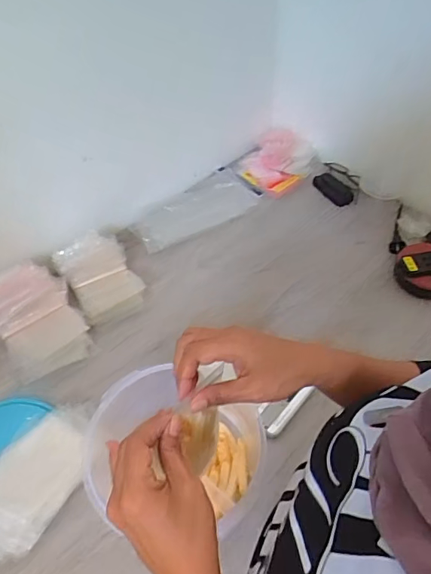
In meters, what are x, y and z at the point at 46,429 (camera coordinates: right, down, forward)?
(-0.262, 0.221, 0.701)

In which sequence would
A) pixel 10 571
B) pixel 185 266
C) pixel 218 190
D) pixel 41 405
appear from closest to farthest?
pixel 10 571 < pixel 41 405 < pixel 185 266 < pixel 218 190

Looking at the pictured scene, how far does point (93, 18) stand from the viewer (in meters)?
0.50

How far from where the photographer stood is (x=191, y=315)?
35.08 inches

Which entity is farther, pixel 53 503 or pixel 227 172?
pixel 227 172

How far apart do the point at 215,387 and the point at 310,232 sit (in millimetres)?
696

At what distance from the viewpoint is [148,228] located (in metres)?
1.02

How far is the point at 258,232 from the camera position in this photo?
1023 millimetres

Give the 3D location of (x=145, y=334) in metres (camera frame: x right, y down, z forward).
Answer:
(-0.132, 0.089, 0.860)

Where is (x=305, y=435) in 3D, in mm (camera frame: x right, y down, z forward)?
(139, 229, 701)

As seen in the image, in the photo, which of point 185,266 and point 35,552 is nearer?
point 35,552

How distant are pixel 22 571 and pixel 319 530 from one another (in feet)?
1.69

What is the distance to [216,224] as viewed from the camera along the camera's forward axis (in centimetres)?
105.5

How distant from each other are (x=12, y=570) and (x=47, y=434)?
0.586ft

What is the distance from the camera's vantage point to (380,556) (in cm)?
23.7

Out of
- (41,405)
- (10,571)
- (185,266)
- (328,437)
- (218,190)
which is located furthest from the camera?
(218,190)

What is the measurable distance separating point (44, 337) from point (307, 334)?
19.05 inches

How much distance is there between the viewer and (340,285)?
0.92 metres

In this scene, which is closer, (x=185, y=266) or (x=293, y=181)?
(x=185, y=266)

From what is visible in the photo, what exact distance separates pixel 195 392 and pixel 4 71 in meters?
0.55

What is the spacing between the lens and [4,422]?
0.74 m

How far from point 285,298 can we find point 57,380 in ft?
1.48

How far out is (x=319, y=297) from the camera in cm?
90.2
